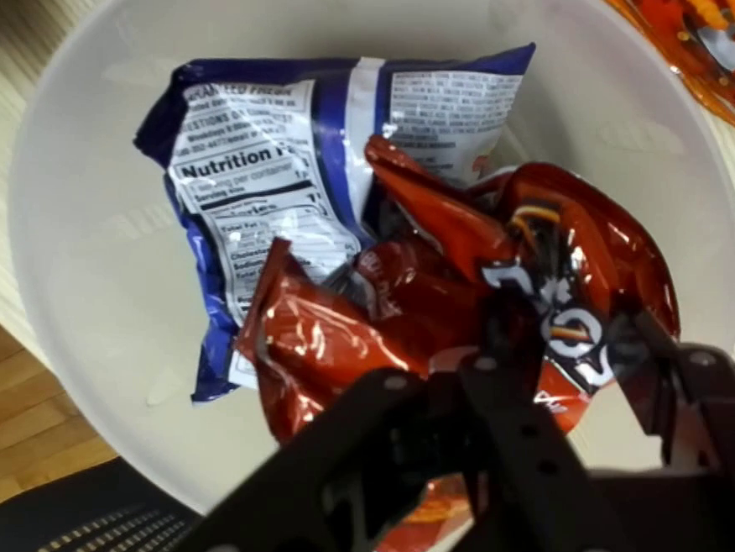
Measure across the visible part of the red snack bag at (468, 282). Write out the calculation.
Physical size ≈ 10.9 cm
Edge pixels: (255, 291), (669, 275)
Size in the image = √((669 − 255)² + (291 − 275)²) = 414 px
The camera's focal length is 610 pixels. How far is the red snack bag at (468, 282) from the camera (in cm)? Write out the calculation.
Depth = focal length × physical size ÷ size in the image = 610 × 10.9 ÷ 414 = 16.1 cm
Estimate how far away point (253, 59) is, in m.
0.20
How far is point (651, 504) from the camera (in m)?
0.09
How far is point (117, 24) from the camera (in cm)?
14.9
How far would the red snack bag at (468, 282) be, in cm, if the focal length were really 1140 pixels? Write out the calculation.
Depth = focal length × physical size ÷ size in the image = 1140 × 10.9 ÷ 414 = 30.0 cm
